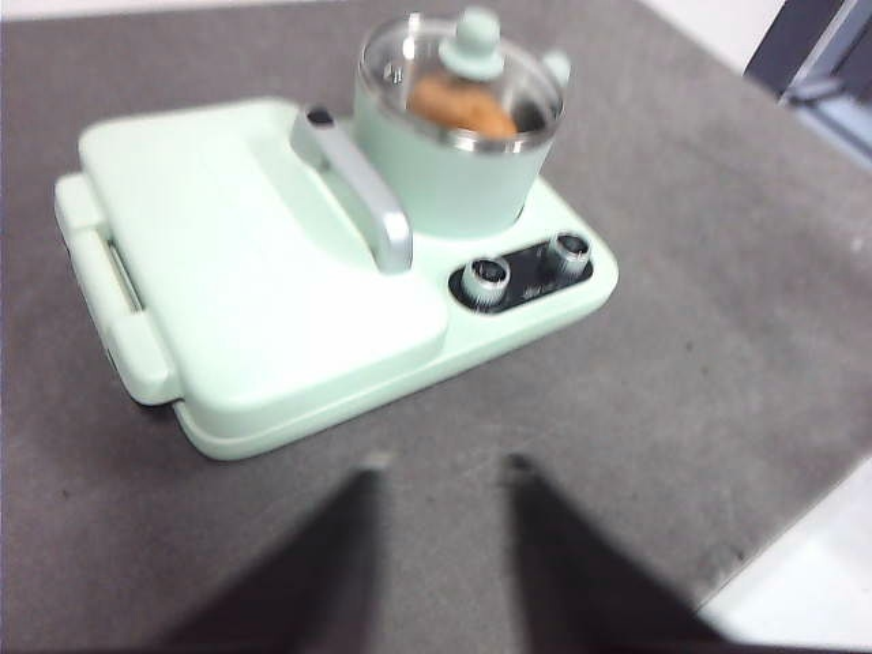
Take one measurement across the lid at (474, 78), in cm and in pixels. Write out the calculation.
True span: about 15.4 cm
Edge pixels: (372, 34), (559, 116)
Span in pixels = sqrt((559 - 372)^2 + (116 - 34)^2) = 204 px
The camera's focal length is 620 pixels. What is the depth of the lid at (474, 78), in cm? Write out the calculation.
Distance from the camera = focal length * true span / span in pixels = 620 * 15.4 / 204 = 46.8 cm
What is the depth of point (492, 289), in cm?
43.6
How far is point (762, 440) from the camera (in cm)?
50.3
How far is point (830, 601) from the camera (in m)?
0.424
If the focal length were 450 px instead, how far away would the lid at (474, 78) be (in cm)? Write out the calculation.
Distance from the camera = focal length * true span / span in pixels = 450 * 15.4 / 204 = 34.0 cm
